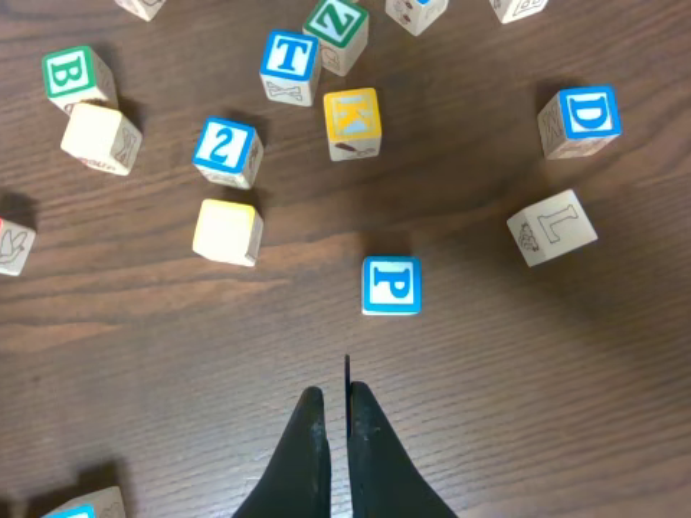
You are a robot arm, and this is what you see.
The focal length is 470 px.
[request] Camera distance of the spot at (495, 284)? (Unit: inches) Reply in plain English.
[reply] The camera sees the spot at (495, 284) at a depth of 10.9 inches.
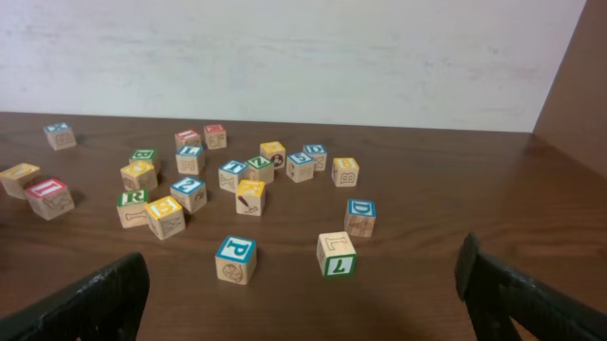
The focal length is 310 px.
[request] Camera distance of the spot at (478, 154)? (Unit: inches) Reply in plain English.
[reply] The camera sees the spot at (478, 154) at a depth of 21.9 inches.
